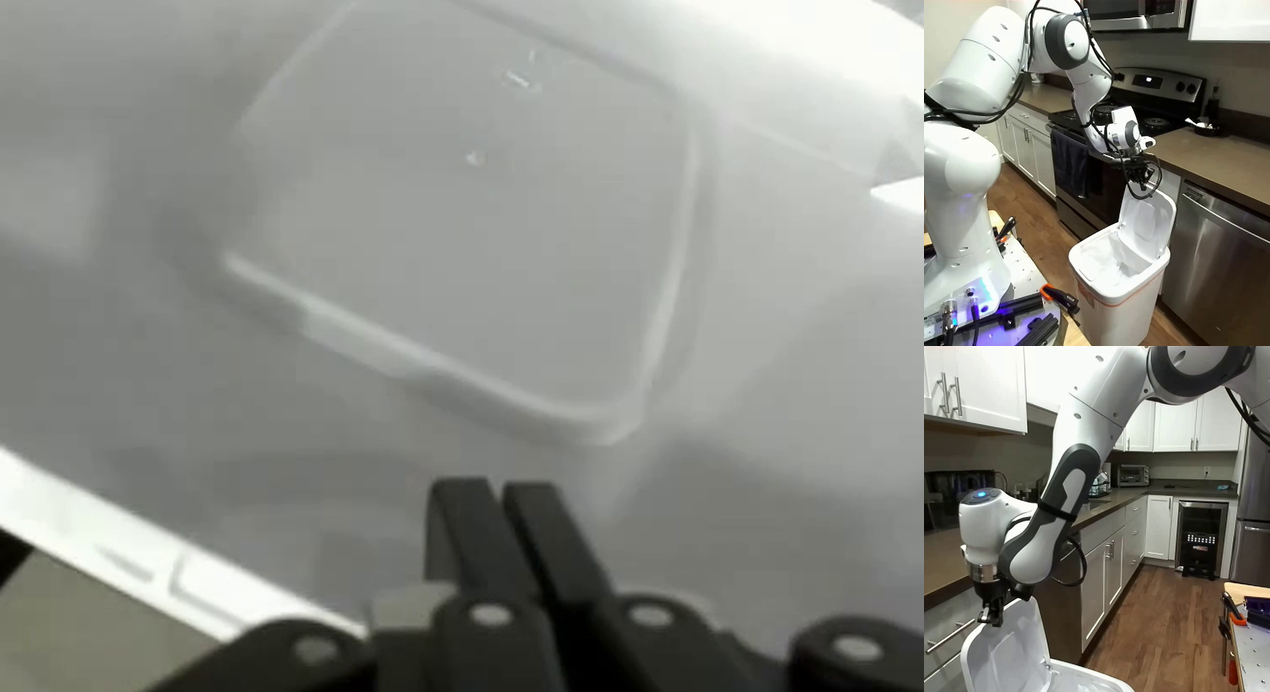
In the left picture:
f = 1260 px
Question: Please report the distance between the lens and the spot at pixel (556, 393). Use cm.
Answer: 25.1 centimeters

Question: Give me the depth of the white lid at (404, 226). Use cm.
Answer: 27.5 centimeters

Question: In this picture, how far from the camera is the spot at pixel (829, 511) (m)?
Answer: 0.253 meters

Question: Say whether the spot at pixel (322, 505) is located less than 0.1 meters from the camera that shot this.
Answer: nope

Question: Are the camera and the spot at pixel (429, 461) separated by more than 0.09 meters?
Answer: yep

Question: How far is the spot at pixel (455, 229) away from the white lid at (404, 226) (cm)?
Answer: 1.2 centimeters

